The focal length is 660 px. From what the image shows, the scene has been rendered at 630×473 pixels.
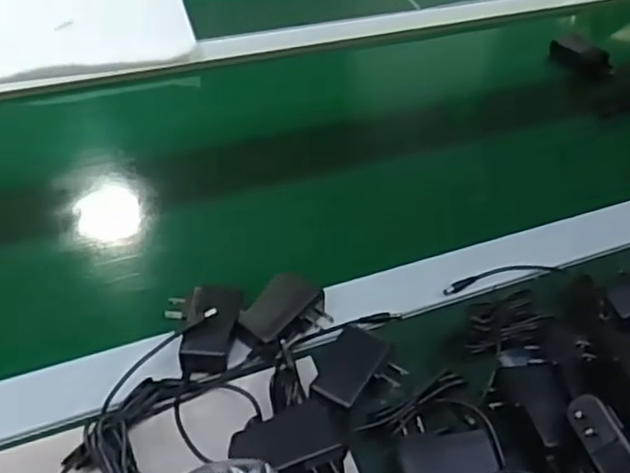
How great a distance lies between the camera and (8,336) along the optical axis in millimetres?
806

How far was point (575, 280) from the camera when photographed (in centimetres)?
58.6

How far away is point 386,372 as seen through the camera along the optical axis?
53.1 centimetres

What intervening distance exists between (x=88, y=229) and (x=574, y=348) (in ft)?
1.933

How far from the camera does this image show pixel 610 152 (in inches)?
33.44

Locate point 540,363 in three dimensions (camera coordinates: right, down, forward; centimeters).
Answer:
(18.1, 10.1, 53.5)

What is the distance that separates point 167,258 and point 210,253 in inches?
2.18

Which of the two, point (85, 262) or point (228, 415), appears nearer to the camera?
point (228, 415)

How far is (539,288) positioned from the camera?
1.986ft

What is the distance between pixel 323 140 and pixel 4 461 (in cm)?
47.5

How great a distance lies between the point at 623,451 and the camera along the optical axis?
1.469 ft

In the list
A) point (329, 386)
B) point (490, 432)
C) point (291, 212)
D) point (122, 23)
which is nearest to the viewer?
point (490, 432)

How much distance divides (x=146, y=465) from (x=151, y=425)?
0.034m

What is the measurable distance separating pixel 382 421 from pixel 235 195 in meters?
0.405

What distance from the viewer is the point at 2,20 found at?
3.002ft

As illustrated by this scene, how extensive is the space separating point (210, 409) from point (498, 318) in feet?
0.782

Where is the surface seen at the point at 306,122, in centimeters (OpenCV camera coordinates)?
(-1.0, -14.2, 81.0)

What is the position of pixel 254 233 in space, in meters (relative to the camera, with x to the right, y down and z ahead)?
(-0.074, -0.005, 0.817)

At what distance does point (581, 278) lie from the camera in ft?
1.908

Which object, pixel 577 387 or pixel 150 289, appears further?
pixel 150 289

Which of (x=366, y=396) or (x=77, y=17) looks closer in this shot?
(x=366, y=396)

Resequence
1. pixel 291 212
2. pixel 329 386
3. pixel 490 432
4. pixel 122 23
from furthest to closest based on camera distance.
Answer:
1. pixel 122 23
2. pixel 291 212
3. pixel 329 386
4. pixel 490 432

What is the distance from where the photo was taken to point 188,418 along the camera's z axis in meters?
0.506
